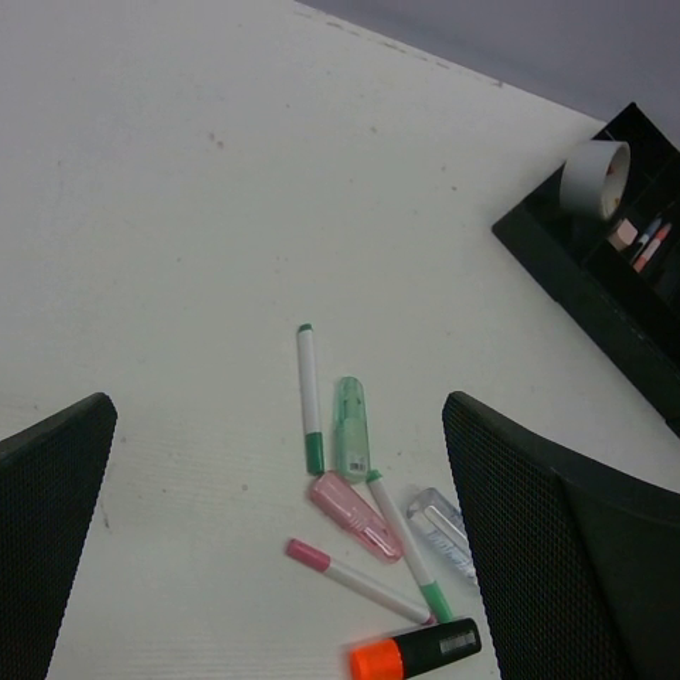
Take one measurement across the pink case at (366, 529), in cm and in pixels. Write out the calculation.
Real size ~ 8.6 cm
Edges: (317, 479), (397, 560)
Size in pixels = sqrt((397 - 317)**2 + (560 - 479)**2) = 114 px
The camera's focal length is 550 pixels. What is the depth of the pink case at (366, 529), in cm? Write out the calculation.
Depth = focal length * real size / size in pixels = 550 * 8.6 / 114 = 41.5 cm
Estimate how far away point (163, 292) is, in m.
0.433
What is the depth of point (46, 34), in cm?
48.7
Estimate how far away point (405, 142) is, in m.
0.602
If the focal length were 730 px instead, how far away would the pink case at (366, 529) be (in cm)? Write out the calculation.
Depth = focal length * real size / size in pixels = 730 * 8.6 / 114 = 55.1 cm
